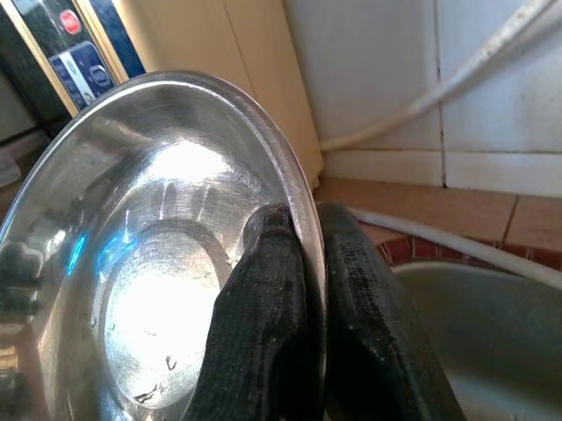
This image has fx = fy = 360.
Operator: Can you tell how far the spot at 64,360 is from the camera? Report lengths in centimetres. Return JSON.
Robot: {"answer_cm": 15.3}
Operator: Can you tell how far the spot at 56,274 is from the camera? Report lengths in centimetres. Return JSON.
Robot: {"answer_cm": 16.5}
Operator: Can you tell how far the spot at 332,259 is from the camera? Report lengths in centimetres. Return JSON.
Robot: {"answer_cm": 7.0}
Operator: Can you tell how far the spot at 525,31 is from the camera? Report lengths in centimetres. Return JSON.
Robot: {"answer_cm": 22.4}
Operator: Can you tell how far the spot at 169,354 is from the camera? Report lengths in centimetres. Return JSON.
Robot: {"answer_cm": 12.7}
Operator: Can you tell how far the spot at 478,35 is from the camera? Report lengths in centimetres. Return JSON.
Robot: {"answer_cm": 24.3}
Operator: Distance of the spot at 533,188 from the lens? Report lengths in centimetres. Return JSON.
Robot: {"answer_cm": 27.6}
